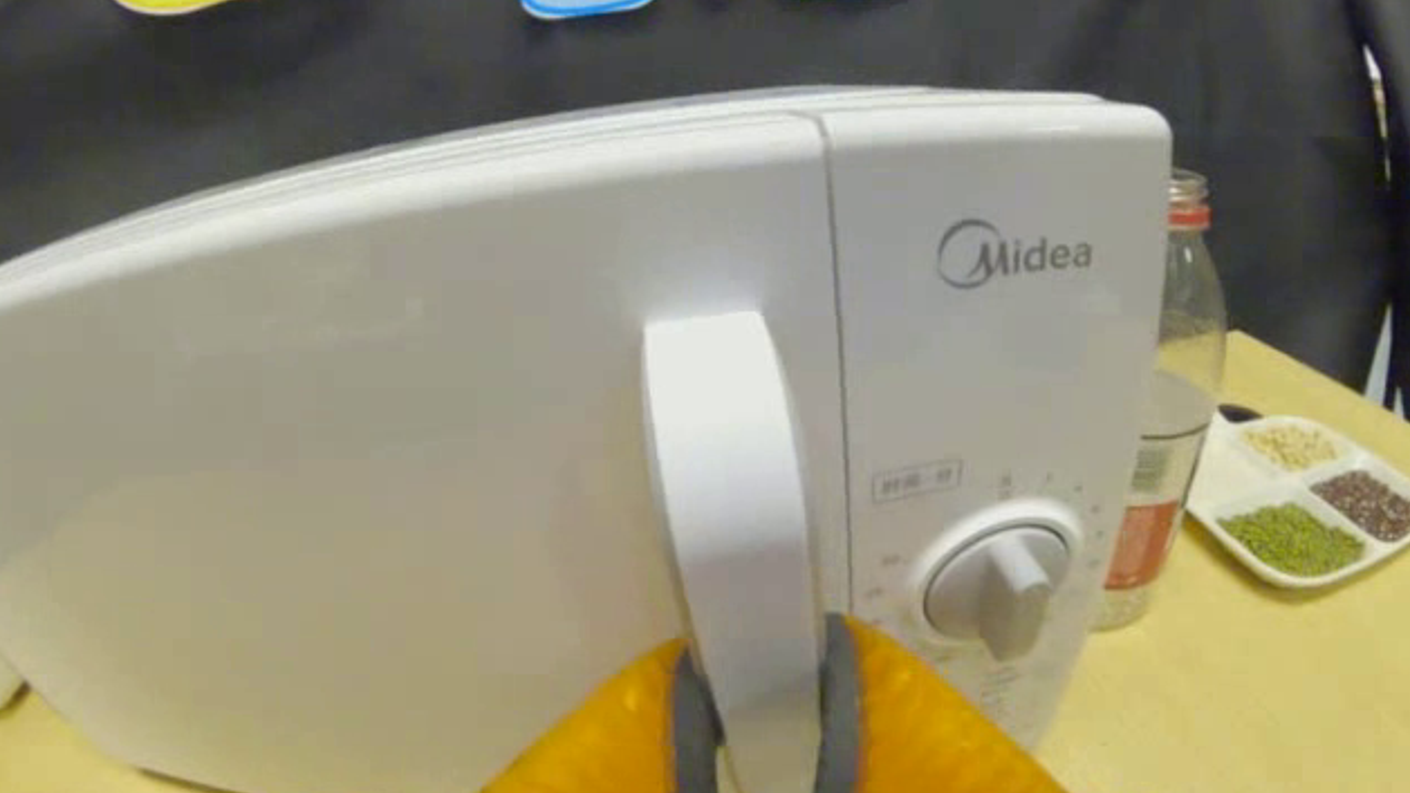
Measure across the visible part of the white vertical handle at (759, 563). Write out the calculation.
Physical span ≈ 2.0 cm
Edges: (679, 580), (811, 553)
Span in the image = √((811 - 679)² + (580 - 553)²) = 135 px
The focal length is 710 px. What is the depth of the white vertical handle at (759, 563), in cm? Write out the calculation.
Depth = focal length × physical span / span in the image = 710 × 2.0 / 135 = 10.5 cm
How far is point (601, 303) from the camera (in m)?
0.115
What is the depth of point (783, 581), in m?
0.104
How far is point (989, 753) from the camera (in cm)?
8.9
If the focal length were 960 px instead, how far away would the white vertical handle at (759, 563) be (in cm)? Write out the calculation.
Depth = focal length × physical span / span in the image = 960 × 2.0 / 135 = 14.2 cm
